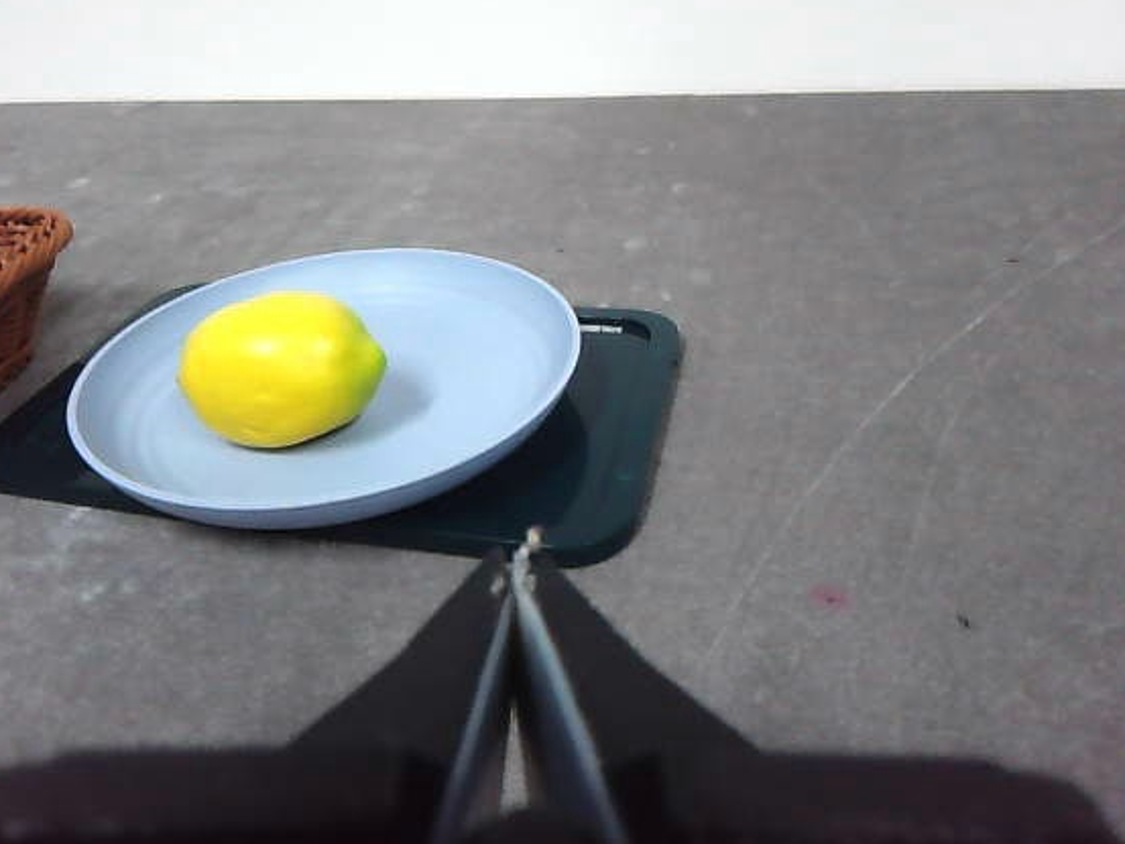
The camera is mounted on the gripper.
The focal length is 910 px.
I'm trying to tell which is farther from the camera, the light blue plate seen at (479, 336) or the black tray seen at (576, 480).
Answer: the light blue plate
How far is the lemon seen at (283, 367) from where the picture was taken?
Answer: about 32.9 cm
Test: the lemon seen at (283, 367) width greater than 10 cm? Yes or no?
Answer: no
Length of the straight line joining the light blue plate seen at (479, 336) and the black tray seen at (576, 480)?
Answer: about 10.4 cm
